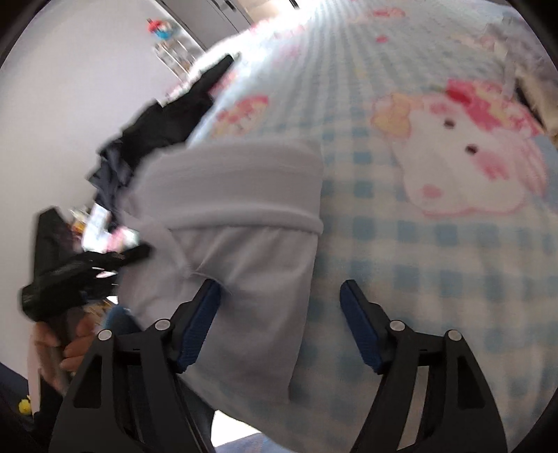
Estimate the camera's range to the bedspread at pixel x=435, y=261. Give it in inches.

It's about 3.7 inches away.

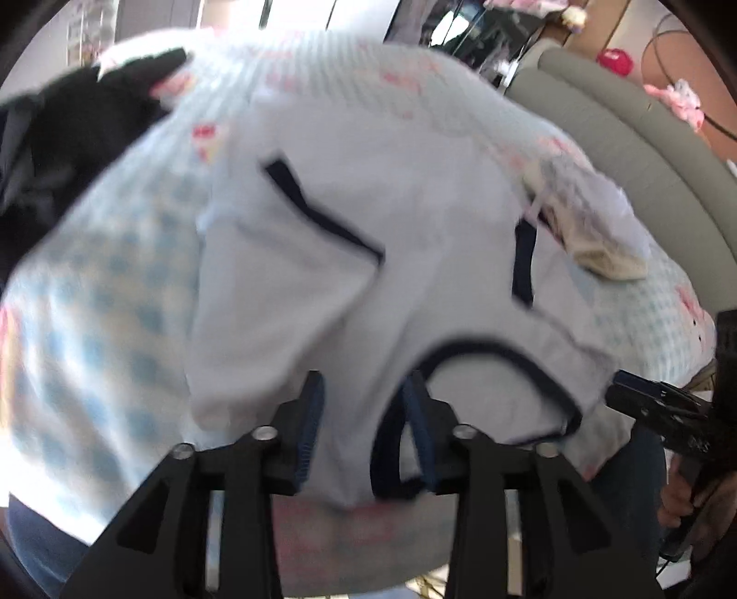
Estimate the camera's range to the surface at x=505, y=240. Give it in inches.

It's about 10.0 inches away.

